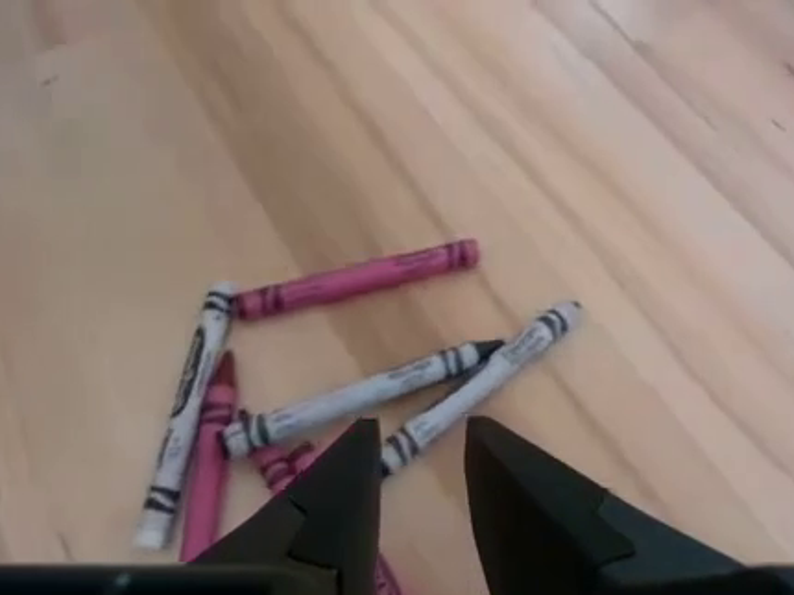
The off-center distance of the silver-grey crayon at (263,431) from the gripper centerline is 4.1 cm left.
The off-center distance of the pink crayon at (346,283) from the gripper centerline is 1.9 cm left.
Along where the gripper points, the separation between its tips and the silver-grey crayon at (263,431) is 4.8 cm.
For the fingertips to be even with the pink crayon at (346,283), the arm must advance 8.9 cm.
